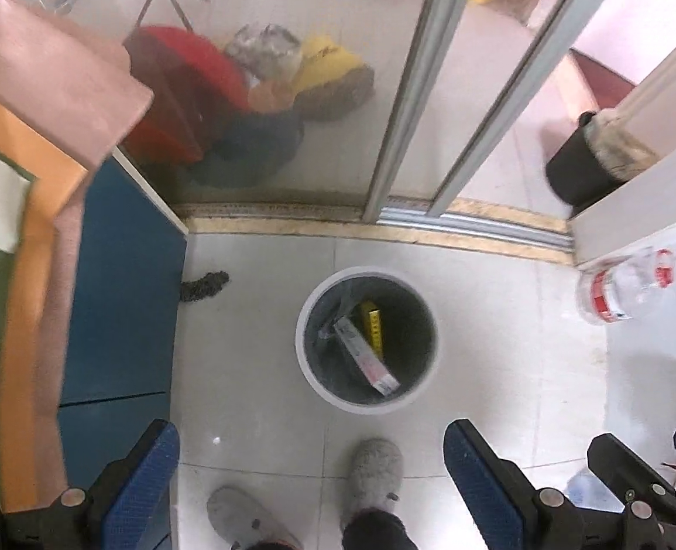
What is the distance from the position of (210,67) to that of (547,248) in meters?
0.998

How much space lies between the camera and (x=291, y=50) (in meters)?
0.414

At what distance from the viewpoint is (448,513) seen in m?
0.753

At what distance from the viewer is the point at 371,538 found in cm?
54.2

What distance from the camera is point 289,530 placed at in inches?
27.97

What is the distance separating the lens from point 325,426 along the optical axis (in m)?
0.794

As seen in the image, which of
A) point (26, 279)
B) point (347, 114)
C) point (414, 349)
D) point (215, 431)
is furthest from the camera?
point (215, 431)

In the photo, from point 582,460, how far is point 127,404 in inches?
48.03

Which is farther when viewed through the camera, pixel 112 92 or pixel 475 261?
pixel 475 261

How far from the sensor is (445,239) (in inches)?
37.01

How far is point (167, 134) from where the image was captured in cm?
59.3

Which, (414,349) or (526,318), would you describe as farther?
(526,318)

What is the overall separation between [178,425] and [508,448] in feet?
2.853

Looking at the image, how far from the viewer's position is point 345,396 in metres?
0.585

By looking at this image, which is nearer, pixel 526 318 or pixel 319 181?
pixel 319 181

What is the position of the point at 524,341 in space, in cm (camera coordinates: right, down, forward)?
(51.9, 16.7, 88.7)

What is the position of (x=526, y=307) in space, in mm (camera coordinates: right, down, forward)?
(534, 77, 911)

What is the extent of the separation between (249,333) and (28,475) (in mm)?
642

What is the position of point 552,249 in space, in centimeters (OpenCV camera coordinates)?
(66.5, -9.7, 96.7)

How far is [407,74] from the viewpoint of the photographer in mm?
433

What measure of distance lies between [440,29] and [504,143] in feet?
2.792

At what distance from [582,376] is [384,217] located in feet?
2.512

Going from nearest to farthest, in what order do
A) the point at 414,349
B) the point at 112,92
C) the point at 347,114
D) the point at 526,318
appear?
the point at 112,92
the point at 347,114
the point at 414,349
the point at 526,318
